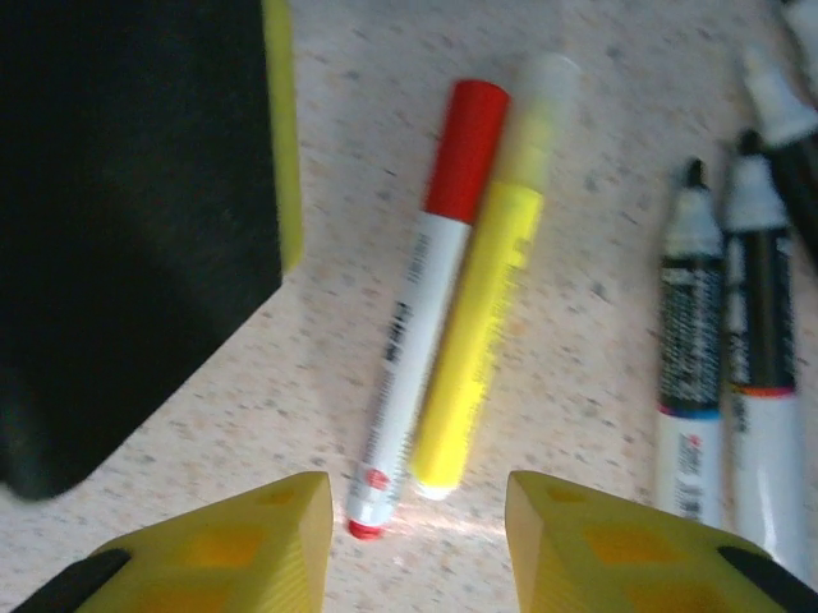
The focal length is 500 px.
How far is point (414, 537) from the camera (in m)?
0.17
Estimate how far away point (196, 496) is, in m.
0.19
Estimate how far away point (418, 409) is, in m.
0.16
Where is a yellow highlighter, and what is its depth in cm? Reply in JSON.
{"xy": [550, 77], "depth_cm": 14.5}
